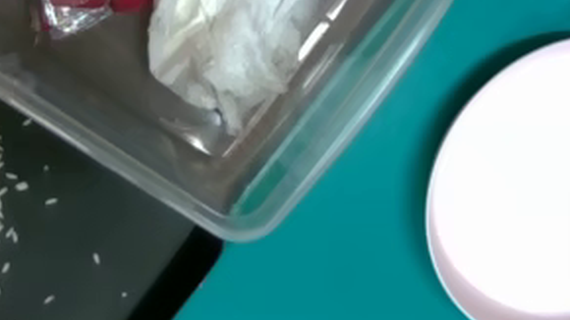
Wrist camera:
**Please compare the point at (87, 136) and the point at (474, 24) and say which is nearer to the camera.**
The point at (87, 136).

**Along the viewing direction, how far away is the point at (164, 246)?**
Roughly 370 mm.

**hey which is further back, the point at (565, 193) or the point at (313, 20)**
The point at (565, 193).

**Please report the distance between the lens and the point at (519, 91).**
Roughly 386 mm.

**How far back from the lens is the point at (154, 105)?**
Roughly 347 mm.

